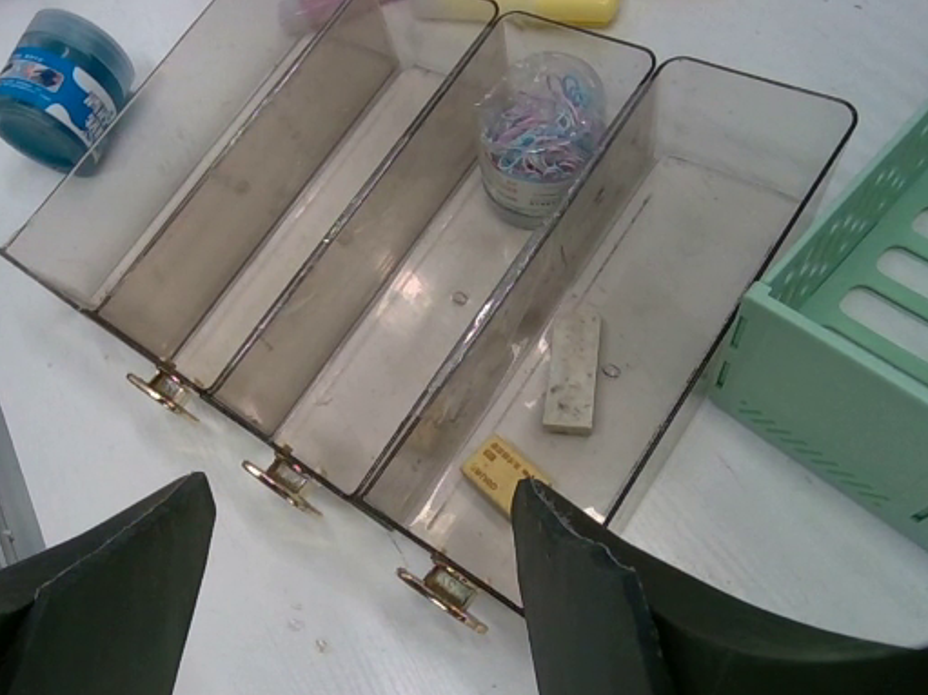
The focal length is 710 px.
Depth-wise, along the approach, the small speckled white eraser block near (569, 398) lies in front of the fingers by 11 cm.
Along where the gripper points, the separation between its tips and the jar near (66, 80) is 33 cm.
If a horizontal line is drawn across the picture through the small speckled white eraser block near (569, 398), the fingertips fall below it.
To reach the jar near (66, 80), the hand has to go left.
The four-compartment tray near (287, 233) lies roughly 27 cm from the fingertips.
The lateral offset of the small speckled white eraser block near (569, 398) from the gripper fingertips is 8 cm to the right.
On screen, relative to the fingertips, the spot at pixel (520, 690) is lower.
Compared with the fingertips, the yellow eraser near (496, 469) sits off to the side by 5 cm to the right.
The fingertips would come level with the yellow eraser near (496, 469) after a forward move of 9 cm.
